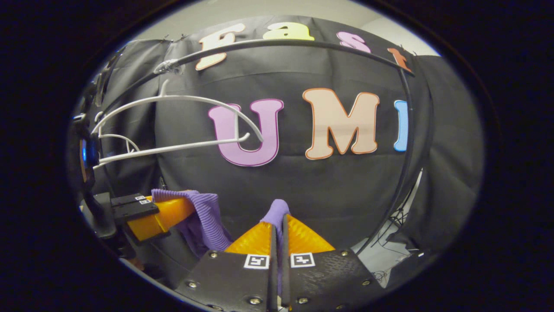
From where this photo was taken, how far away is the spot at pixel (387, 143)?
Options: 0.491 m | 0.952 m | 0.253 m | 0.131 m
0.491 m
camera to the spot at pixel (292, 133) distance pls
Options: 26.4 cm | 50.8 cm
50.8 cm
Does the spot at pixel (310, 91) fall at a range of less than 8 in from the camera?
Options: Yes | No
No
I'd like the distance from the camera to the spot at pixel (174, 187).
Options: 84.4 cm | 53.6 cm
53.6 cm
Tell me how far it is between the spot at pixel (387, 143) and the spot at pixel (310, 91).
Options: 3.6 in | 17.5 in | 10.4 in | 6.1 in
17.5 in
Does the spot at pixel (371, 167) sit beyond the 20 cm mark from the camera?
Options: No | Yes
Yes
